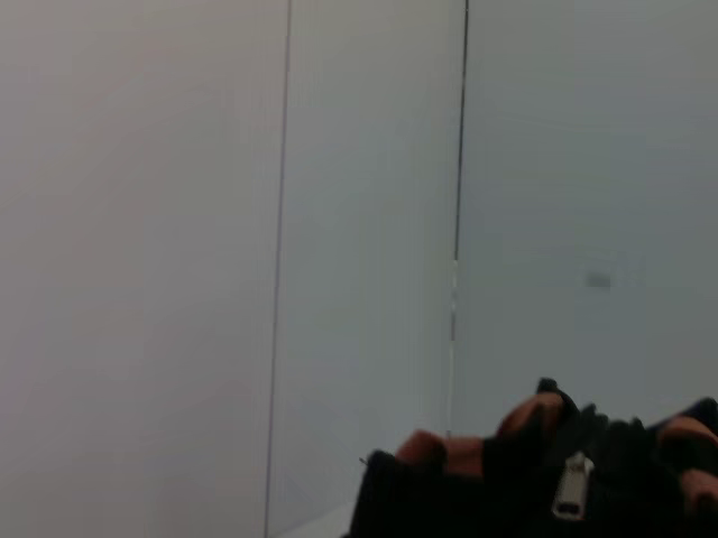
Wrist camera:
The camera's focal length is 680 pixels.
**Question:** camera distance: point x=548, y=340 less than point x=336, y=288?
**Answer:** no

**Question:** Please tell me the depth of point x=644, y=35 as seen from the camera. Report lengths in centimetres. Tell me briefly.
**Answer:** Maybe 87.4 cm.

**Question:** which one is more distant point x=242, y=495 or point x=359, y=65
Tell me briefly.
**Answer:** Farther: point x=359, y=65

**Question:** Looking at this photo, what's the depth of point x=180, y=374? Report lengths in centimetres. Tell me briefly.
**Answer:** About 56.7 cm from the camera.

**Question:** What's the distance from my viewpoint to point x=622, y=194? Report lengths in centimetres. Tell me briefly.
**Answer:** Depth: 89.1 cm.

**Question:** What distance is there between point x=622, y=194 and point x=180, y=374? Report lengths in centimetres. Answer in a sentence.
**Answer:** It comes to 61.8 cm.

